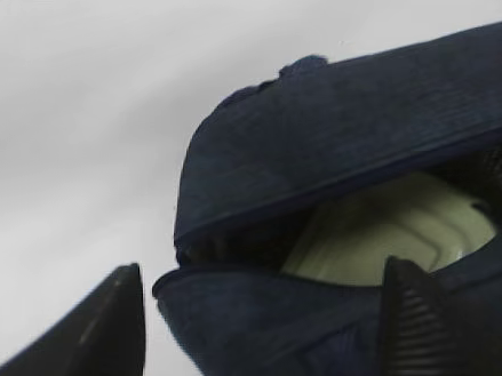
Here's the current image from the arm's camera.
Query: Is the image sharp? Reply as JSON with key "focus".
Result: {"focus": "somewhat soft, with blurry gripper fingers"}
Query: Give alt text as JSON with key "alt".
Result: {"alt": "An open dark navy fabric bag with a pale interior on a light surface, seen from a gripper camera"}
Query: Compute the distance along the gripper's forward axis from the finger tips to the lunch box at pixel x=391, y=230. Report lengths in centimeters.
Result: About 11.5 cm
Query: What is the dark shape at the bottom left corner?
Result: a gripper finger
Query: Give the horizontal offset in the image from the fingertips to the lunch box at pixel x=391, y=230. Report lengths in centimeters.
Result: Right: 5.9 cm
